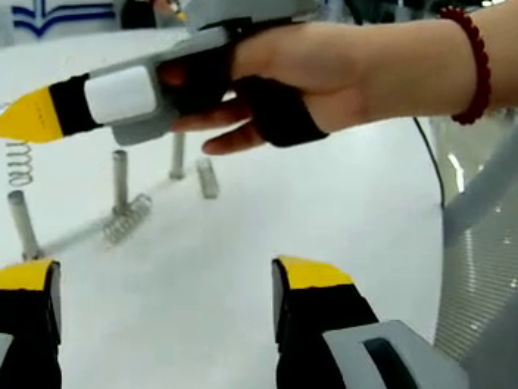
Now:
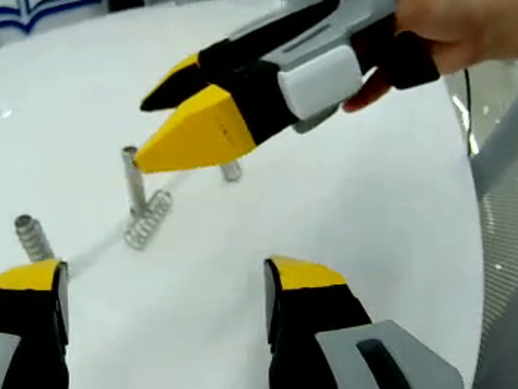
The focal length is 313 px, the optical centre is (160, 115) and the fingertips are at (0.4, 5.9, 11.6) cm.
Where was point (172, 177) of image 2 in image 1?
[155, 184]
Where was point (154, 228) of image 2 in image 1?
[132, 227]
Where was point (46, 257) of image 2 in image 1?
[32, 242]
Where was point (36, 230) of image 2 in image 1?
[24, 207]
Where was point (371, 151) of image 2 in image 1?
[342, 184]
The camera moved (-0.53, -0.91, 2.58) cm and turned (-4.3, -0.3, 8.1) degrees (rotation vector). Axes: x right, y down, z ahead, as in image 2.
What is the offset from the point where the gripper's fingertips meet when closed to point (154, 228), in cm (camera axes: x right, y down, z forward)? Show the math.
Match in image 1: (132, 227)
Lens distortion: small
Without the rotation = (132, 227) rotated by (4.3, 0.3, -8.1) degrees = (148, 204)
Parallax in y = 204 - 228 = -24 px
Pixels from centre = 204 - 115 = 89 px
Depth = (focal length · move down - pixels from centre · move ahead) / parallax = (313 · (-0.91) - 89 · 2.58) / (-24) = (-284.83 - 229.62) / (-24) = -514.45 / (-24) = 21.4 cm
Right of the camera ≈ -0.5 cm
Down from the camera ≈ 8.1 cm
From the fingertips = (right, down, depth) - fingertips = (-0.5, 8.1, 21.4) - (0.4, 5.9, 11.6) = (-0.9, 2.2, 9.8) cm
Between the fingers? no
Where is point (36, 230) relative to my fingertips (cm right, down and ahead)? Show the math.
Match in image 1: (24, 207)
Lens distortion: large, but it mostly cancels out here
Without the rotation = (24, 207) rotated by (4.3, 0.3, -8.1) degrees = (41, 199)
Parallax in y = 199 - 230 = -31 px
Pixels from centre = 199 - 115 = 84 px
Depth = (focal length · move down - pixels from centre · move ahead) / parallax = (313 · (-0.91) - 84 · 2.58) / (-31) = (-284.83 - 216.72) / (-31) = -501.55 / (-31) = 16.2 cm
Right of the camera ≈ -7.2 cm
Down from the camera ≈ 6.7 cm
From the fingertips = (right, down, depth) - fingertips = (-7.2, 6.7, 16.2) - (0.4, 5.9, 11.6) = (-7.6, 0.8, 4.6) cm
Between the fingers? no
